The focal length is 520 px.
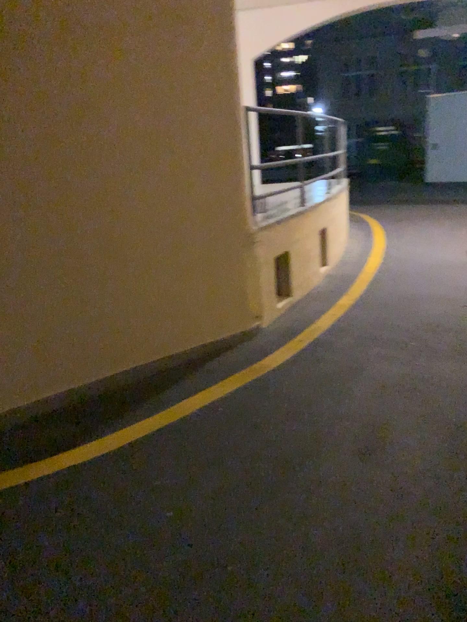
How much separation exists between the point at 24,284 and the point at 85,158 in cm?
86

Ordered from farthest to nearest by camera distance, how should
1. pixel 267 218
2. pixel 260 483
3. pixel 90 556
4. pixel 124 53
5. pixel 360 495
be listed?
pixel 267 218 > pixel 124 53 > pixel 260 483 > pixel 360 495 > pixel 90 556

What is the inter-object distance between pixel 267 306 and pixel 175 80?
210cm

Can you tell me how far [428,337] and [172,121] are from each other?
242 centimetres

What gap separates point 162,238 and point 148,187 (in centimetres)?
37

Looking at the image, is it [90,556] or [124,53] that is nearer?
[90,556]

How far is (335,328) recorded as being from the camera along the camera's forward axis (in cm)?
423

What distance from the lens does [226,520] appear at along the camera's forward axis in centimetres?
214

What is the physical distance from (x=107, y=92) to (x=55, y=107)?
358 millimetres

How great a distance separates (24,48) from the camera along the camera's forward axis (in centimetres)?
284

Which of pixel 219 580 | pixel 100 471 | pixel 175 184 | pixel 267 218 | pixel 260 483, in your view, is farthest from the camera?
pixel 267 218

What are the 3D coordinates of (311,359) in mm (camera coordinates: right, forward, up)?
(558, 3656, -393)

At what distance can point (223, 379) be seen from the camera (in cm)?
346

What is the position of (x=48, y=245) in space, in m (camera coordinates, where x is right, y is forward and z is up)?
(-1.11, 3.12, 0.36)

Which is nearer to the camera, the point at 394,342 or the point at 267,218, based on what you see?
the point at 394,342

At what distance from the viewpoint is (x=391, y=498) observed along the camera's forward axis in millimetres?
2180

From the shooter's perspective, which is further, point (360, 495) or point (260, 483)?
point (260, 483)

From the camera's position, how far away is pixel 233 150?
3998 mm

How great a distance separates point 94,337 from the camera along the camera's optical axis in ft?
11.3

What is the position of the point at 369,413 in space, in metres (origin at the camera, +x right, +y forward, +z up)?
(0.76, 2.86, -0.60)

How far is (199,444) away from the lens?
107 inches

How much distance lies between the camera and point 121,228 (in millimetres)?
3447

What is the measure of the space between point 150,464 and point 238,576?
2.76 ft
